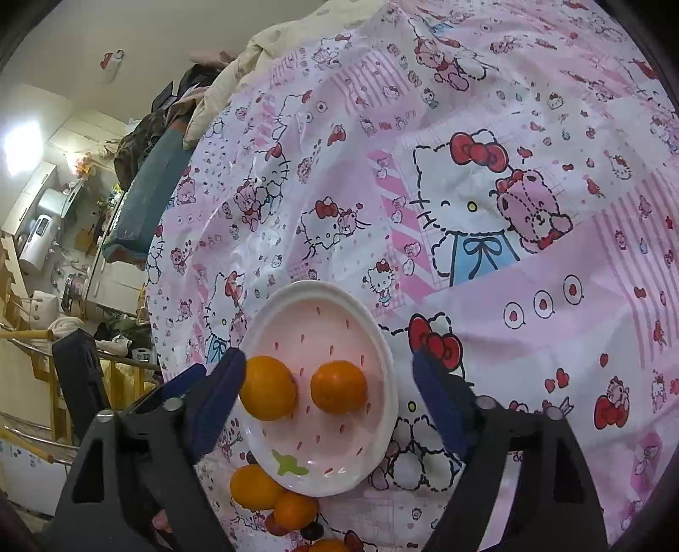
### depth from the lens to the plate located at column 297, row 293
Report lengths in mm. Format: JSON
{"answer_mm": 248}

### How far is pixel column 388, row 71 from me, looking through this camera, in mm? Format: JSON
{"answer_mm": 229}

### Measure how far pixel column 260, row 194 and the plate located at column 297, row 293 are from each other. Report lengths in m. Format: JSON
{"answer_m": 0.182}

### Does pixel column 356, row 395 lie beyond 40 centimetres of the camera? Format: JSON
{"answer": false}

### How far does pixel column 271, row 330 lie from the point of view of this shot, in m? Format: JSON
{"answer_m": 0.276}

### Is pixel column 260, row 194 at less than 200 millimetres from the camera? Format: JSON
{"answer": false}

